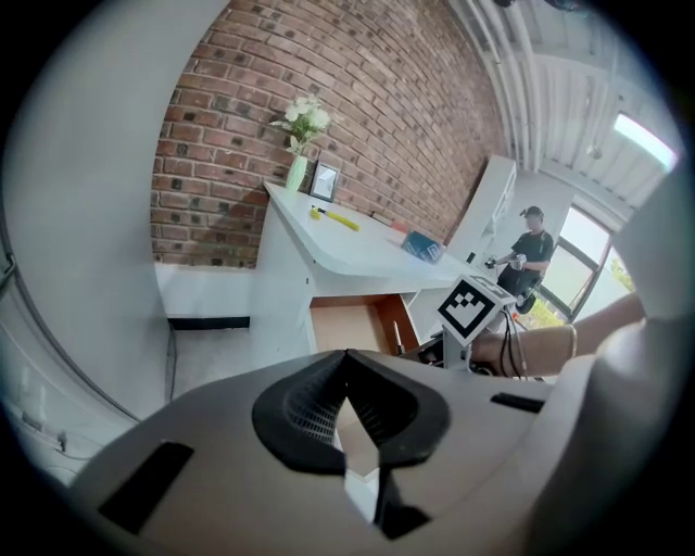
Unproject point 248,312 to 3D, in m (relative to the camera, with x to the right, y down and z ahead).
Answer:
(-0.500, 0.195, 0.755)

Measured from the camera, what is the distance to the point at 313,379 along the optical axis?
0.244 feet

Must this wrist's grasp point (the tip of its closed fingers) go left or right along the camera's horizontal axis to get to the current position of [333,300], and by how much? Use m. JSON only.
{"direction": "left", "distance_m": 0.037}

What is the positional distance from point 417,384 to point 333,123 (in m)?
0.782

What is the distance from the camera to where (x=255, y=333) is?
1.931 ft

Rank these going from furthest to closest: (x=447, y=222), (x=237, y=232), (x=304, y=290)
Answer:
(x=447, y=222), (x=237, y=232), (x=304, y=290)

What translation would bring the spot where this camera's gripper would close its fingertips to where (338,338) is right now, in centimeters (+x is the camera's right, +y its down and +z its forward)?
(-2.6, 9.8, 26.0)

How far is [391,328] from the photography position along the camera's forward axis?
0.442m

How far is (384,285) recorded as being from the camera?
0.291 m

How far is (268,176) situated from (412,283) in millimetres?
597

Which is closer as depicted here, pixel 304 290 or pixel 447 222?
pixel 304 290

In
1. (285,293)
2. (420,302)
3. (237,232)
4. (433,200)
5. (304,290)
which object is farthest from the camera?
(433,200)

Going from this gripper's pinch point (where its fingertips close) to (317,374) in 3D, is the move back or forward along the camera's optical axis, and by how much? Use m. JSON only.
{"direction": "back", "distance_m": 0.032}

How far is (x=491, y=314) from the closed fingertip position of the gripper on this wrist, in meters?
0.143

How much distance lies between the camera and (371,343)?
0.413 metres

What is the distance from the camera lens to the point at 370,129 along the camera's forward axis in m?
0.582

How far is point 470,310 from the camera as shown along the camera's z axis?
0.500 ft

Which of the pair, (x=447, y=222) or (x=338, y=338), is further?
(x=447, y=222)

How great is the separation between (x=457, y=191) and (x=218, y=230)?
5.693ft

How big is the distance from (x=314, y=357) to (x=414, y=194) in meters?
1.130

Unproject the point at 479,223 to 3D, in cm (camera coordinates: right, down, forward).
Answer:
(128.4, -49.4, 127.9)

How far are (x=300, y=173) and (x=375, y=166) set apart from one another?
1.321 ft

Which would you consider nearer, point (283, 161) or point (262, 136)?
point (262, 136)

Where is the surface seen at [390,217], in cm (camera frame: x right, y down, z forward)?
(27.5, -35.1, 96.3)

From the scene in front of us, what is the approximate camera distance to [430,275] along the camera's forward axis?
0.770 ft

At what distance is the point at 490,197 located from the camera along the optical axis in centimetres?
117.1

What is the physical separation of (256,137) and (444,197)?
1.339 metres
